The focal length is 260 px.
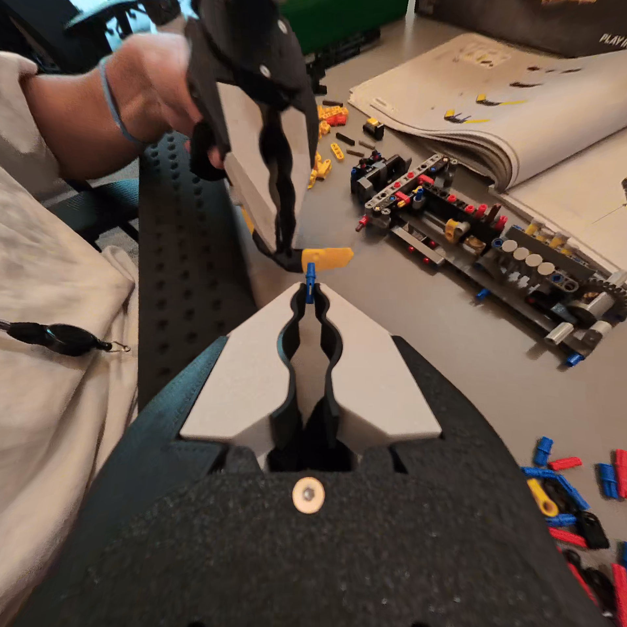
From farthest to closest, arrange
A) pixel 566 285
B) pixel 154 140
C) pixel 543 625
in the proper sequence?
1. pixel 154 140
2. pixel 566 285
3. pixel 543 625

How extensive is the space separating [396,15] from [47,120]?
524 mm

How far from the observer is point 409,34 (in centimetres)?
40.4

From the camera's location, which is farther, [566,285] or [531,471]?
[566,285]

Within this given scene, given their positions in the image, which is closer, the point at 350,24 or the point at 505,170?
the point at 505,170

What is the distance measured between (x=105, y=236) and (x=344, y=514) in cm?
55.6

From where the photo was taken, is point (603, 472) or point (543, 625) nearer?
point (543, 625)

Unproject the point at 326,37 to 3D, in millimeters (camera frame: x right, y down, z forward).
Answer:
(21, -445, 425)

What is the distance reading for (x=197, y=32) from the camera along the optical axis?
0.151m

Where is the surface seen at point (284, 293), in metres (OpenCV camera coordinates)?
(-0.013, -0.009, 0.121)

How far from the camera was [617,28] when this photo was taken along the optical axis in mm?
269

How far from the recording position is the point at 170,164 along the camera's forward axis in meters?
0.319

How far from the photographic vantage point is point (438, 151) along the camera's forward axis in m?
0.273

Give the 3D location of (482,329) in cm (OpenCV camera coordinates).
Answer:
(12.1, 1.1, 19.0)

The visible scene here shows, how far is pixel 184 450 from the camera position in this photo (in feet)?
0.199

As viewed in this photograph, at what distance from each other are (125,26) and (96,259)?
51.03 inches

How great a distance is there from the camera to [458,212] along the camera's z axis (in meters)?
0.203

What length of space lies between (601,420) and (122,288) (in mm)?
381

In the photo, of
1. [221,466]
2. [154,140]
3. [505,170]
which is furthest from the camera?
[154,140]

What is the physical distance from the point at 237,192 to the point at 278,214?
3.1 centimetres

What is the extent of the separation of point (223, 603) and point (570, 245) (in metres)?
0.233

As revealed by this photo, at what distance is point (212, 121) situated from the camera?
0.506 ft

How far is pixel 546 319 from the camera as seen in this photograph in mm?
177
